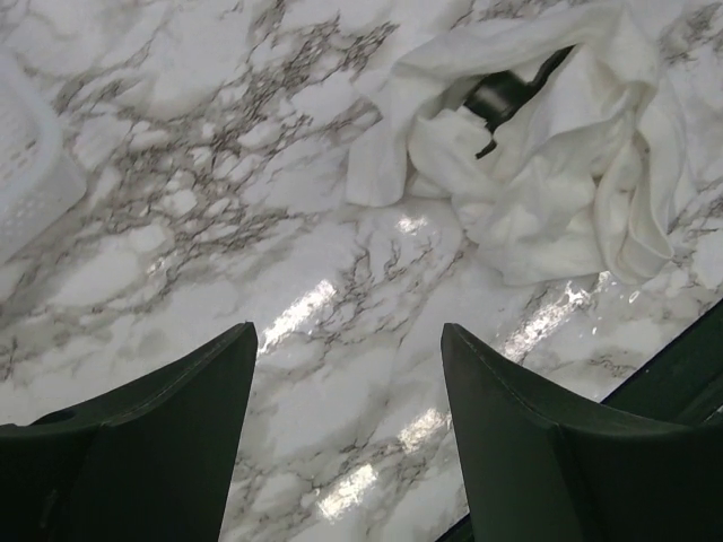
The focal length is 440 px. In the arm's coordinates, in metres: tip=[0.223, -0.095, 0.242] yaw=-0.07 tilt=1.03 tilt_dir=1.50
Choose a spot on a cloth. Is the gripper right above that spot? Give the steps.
Cloth: at (581, 191)
Where the gripper would land: (357, 339)
Gap right in the picture: about 0.171 m
Gap up in the picture: about 0.110 m
Picture right, in the arm's axes = (cos(yaw), sin(yaw)) = (cos(-0.07), sin(-0.07)) = (0.998, -0.070)
Picture up, in the arm's axes = (-sin(yaw), cos(yaw)) = (0.070, 0.998)
Move = gap right * picture right + gap up * picture up = 0.171 * (0.998, -0.070) + 0.110 * (0.070, 0.998) = (0.178, 0.098) m
Target = tip + move = (0.223, -0.095) + (0.178, 0.098) = (0.401, 0.003) m
Length of the move = sqrt(0.178^2 + 0.098^2) = 0.203 m
Lined up (within 0.02 m)? 0.203 >= 0.02, so no
